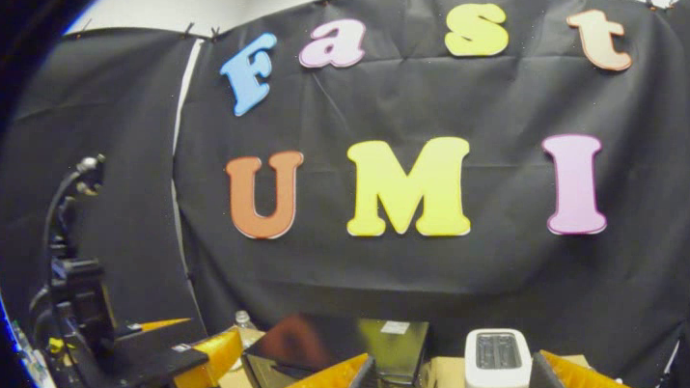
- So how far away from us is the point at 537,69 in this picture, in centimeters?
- 69.3 centimeters.
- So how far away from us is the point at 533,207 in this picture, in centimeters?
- 66.2 centimeters.
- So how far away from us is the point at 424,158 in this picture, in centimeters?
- 81.6 centimeters.
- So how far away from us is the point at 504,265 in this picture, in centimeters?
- 67.9 centimeters.
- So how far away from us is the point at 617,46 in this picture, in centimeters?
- 57.5 centimeters.
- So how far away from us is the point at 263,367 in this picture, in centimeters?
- 48.5 centimeters.
